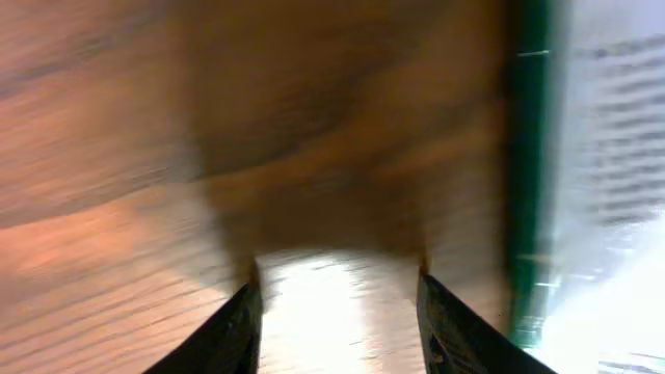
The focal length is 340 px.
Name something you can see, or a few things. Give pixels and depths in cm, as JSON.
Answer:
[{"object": "green-and-white packet", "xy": [592, 156], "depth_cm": 8.2}]

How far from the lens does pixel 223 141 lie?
8.0 cm

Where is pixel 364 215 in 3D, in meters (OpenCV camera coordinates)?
(0.009, 0.008, 0.088)

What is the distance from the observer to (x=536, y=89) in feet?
0.250

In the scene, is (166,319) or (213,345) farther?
(166,319)

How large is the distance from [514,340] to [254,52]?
0.112 m

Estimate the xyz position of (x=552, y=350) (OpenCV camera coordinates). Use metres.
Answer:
(0.071, 0.053, 0.107)

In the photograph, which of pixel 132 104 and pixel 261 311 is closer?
pixel 132 104

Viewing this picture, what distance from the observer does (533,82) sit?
0.076m

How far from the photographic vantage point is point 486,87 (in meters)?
0.076

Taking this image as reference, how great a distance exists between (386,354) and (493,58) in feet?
0.294

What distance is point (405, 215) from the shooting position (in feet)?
0.289

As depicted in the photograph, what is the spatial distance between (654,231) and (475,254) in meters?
0.048

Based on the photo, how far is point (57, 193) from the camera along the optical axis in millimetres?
85

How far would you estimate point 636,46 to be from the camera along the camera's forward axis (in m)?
0.073

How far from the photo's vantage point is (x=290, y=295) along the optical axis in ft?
0.320

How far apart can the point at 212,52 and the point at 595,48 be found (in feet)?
0.275
